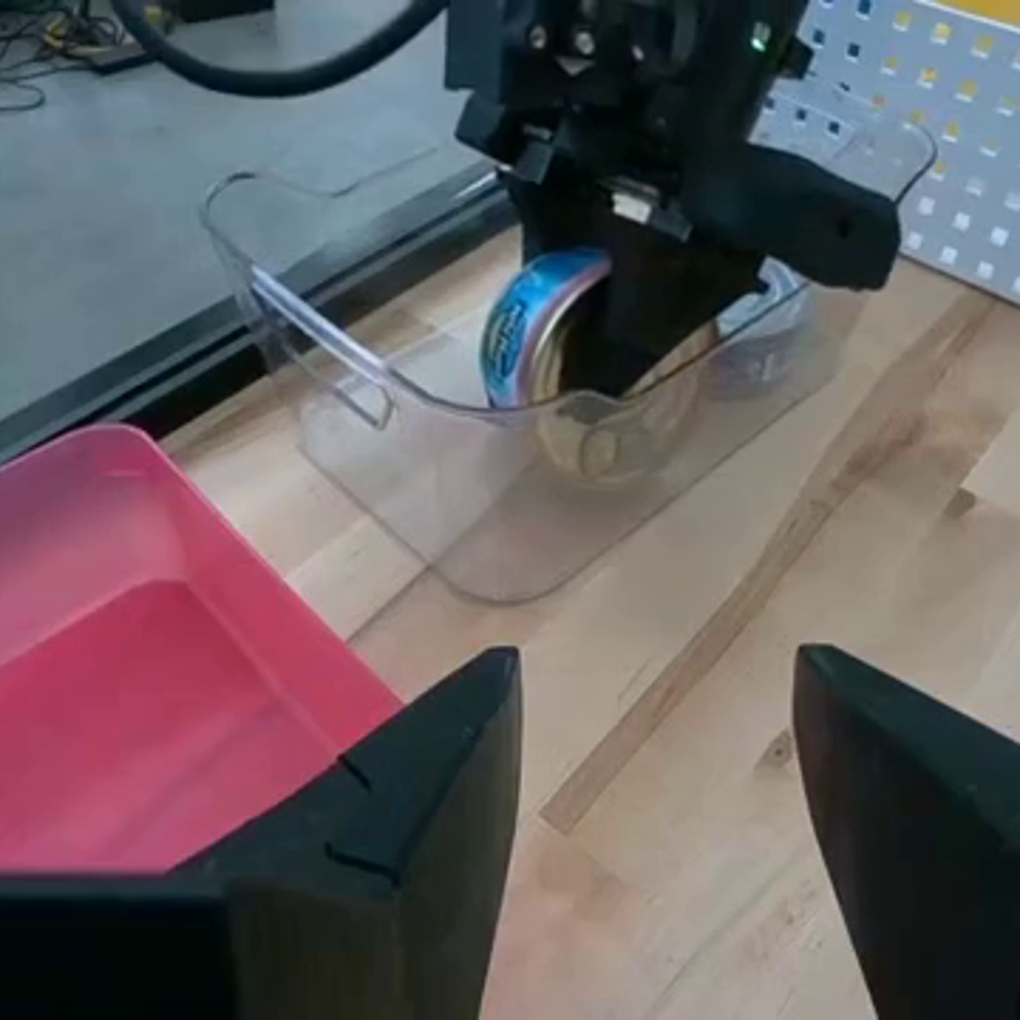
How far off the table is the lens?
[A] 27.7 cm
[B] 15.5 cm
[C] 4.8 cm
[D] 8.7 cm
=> A
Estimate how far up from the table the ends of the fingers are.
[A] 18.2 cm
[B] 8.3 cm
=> A
